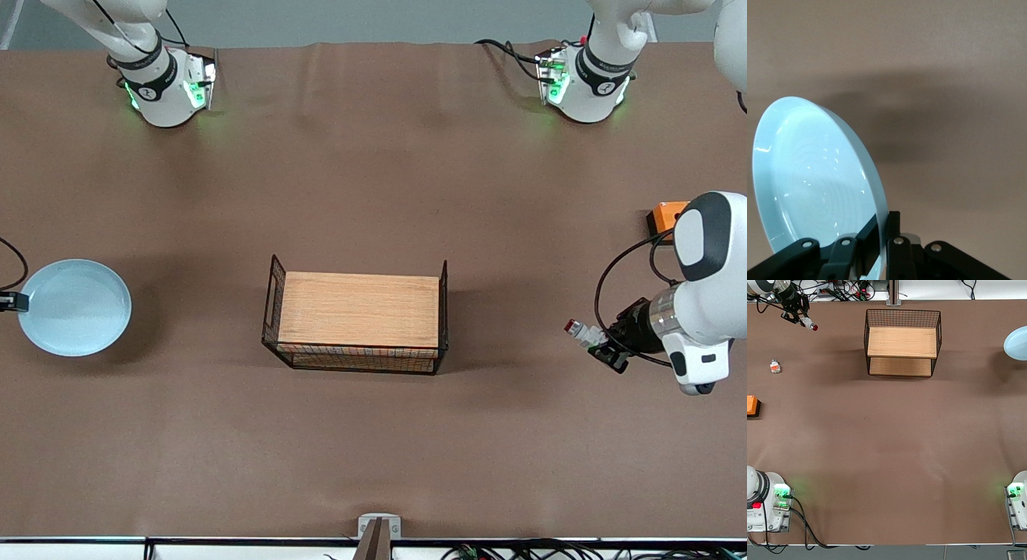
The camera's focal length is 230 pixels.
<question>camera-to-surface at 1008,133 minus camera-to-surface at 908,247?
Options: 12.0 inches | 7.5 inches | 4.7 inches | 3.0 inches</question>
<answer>7.5 inches</answer>
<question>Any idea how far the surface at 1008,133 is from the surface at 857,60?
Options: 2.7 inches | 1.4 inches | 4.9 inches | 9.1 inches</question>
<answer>9.1 inches</answer>
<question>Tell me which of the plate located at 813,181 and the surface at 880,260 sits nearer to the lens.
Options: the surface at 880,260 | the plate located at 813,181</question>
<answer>the surface at 880,260</answer>
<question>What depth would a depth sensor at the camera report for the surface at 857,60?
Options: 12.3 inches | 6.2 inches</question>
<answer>12.3 inches</answer>
